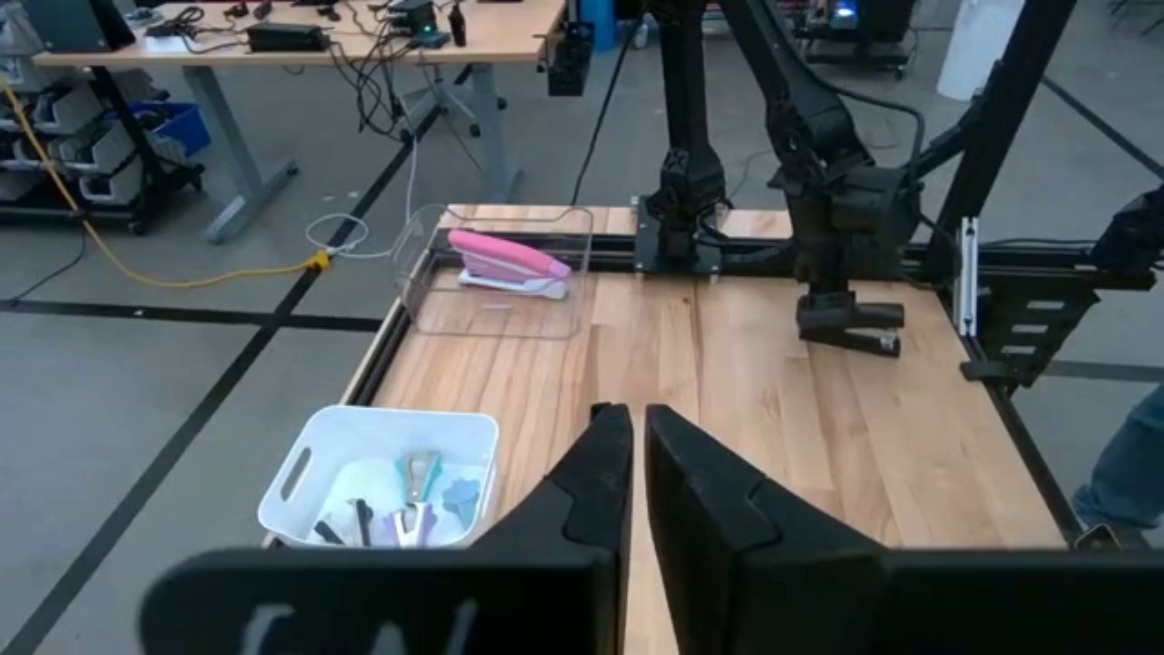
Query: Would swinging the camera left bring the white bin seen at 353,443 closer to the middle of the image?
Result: Yes.
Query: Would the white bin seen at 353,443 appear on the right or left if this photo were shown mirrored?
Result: Right.
